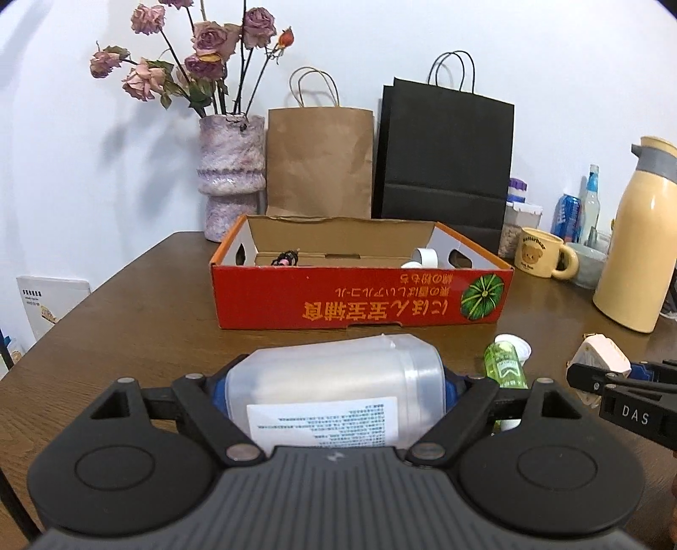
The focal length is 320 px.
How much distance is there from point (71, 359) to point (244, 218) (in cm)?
32.4

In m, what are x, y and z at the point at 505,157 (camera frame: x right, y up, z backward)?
(0.331, 0.245, -0.521)

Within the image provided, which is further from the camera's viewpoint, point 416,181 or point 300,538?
point 416,181

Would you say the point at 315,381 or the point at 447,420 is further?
the point at 315,381

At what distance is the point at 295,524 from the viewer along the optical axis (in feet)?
0.129

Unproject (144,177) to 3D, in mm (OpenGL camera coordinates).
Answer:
(-459, 250, -621)

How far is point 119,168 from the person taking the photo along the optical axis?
605mm

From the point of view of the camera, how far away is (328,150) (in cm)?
56.4

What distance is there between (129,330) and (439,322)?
1.137 ft

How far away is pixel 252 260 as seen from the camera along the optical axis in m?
0.465

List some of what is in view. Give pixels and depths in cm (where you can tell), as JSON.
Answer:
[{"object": "red cardboard box", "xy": [360, 296], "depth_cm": 31.1}, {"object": "flower vase", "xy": [230, 181], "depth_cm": 51.9}, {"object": "clear plastic container", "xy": [334, 380]}]

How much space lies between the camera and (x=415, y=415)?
9.3 cm

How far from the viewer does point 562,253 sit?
51.4 centimetres

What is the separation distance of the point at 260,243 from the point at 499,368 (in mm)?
403

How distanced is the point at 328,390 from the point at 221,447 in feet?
0.138

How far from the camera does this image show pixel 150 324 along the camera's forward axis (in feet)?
0.999

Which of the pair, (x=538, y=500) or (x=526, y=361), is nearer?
(x=538, y=500)

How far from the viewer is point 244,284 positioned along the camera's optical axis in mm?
289
